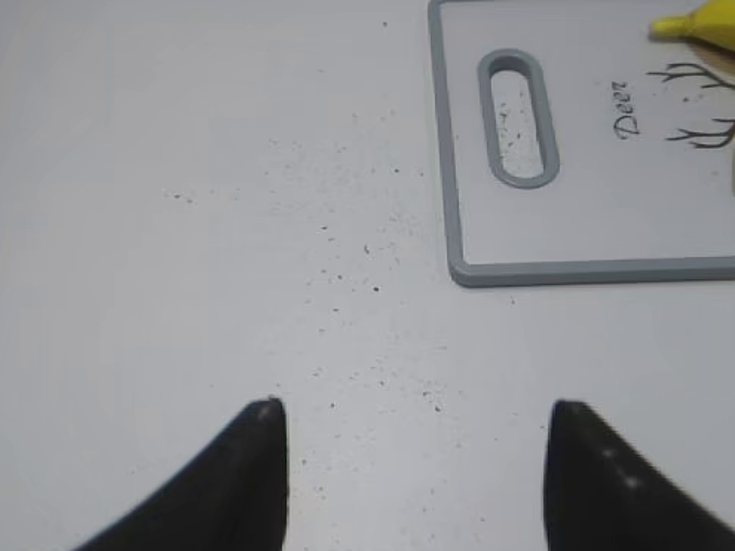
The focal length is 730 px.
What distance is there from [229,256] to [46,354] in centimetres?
10.0

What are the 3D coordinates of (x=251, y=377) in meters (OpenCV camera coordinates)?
(-0.056, 0.049, 0.356)

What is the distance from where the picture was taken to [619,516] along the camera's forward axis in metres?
0.084

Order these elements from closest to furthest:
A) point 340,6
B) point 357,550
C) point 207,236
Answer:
point 357,550 → point 207,236 → point 340,6

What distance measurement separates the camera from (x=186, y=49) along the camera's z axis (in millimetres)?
480

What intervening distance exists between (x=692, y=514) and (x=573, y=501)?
0.021 metres

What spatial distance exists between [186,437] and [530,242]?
0.639 feet

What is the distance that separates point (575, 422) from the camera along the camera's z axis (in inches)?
4.21

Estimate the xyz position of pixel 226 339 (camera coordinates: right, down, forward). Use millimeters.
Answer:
(-70, 32, 368)

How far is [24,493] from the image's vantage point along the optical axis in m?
0.336

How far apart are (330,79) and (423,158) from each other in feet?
0.286

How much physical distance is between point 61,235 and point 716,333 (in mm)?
345

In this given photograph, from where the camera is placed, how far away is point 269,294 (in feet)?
1.245

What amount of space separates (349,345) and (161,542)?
0.927 feet

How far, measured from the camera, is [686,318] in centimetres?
35.4

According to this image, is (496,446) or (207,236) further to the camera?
(207,236)

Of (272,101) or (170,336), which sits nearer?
(170,336)

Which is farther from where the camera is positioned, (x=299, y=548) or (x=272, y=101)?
(x=272, y=101)

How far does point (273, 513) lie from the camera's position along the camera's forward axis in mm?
111

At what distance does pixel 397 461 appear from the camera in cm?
32.9

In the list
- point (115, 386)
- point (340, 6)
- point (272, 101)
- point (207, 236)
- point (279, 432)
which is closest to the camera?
point (279, 432)

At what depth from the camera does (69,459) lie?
34.2cm

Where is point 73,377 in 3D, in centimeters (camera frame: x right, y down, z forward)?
(-14.2, 4.9, 36.4)
